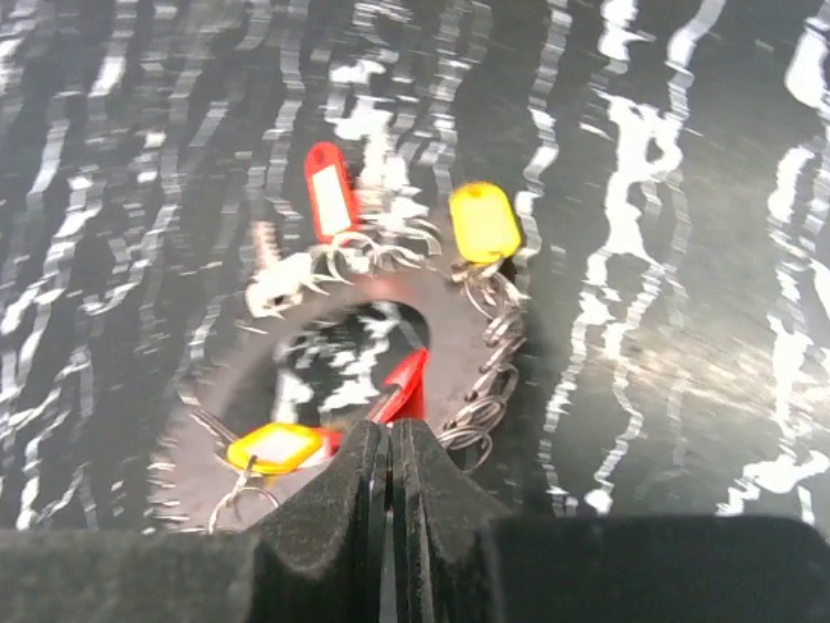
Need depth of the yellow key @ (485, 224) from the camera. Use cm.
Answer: about 22.8 cm
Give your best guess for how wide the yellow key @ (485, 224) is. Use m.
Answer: about 0.023 m
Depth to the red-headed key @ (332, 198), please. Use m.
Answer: about 0.273 m
